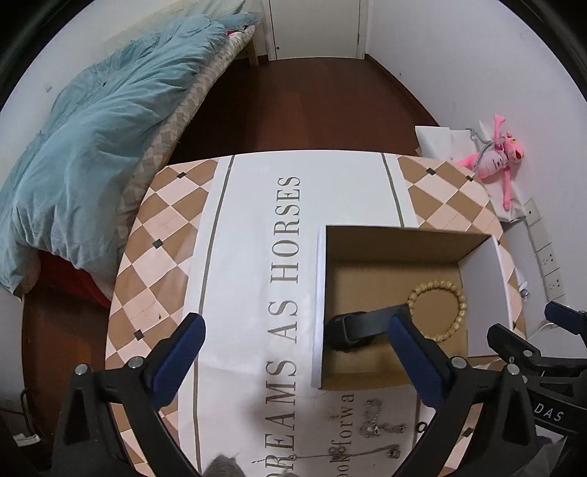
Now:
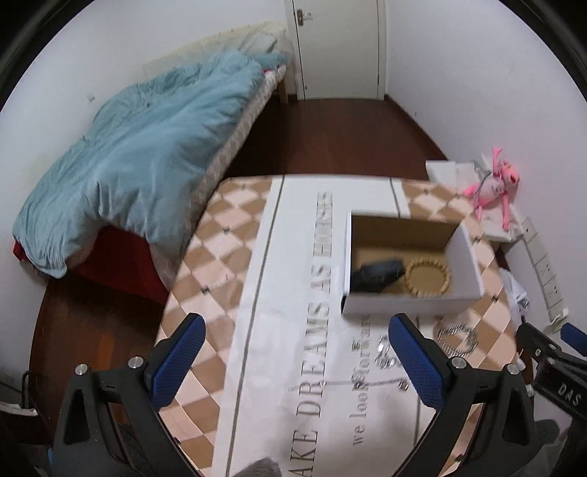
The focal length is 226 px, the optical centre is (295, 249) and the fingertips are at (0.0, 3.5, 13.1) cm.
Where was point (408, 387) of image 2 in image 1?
[399, 454]
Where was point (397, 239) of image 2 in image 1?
[395, 254]
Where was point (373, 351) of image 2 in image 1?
[357, 420]
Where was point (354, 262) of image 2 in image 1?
[331, 293]
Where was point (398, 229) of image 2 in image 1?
[397, 240]
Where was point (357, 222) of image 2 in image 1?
[335, 235]
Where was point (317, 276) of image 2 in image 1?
[278, 315]
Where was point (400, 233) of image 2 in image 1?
[400, 247]
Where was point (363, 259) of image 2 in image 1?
[343, 289]
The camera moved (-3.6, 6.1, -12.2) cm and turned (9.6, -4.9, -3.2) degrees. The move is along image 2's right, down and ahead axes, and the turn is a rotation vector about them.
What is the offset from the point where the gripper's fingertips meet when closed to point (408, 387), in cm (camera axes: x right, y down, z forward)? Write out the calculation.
Same point in image 1: (399, 454)
Lens distortion: too large to triangulate
Depth ≈ 21.3 cm
Right of the camera ≈ 14.0 cm
Down from the camera ≈ 17.1 cm
Offset = (right, down, depth) - fingertips = (14.0, 17.1, 21.3) - (0.0, 3.5, 13.1) = (14.0, 13.6, 8.2) cm
Between the fingers? no
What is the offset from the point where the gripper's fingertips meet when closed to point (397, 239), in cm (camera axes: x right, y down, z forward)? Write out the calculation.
Same point in image 1: (395, 254)
Lens distortion: small
With the camera's turn undone = (395, 254) rotated by (-9.6, 4.9, 3.2) degrees = (420, 300)
Shift in y = 300 - 239 = 61 px
Pixels from centre = 300 - 249 = 51 px
Depth = (focal length · move down - pixels from centre · move ahead) / shift = (226 · 6.1 - 51 · (-12.2)) / 61 = (1378.6 - (-622.2)) / 61 = 2000.8 / 61 = 32.8 cm
Right of the camera ≈ 16.0 cm
Down from the camera ≈ -1.5 cm
Offset = (right, down, depth) - fingertips = (16.0, -1.5, 32.8) - (0.0, 3.5, 13.1) = (16.0, -5.0, 19.7) cm
Between the fingers? no
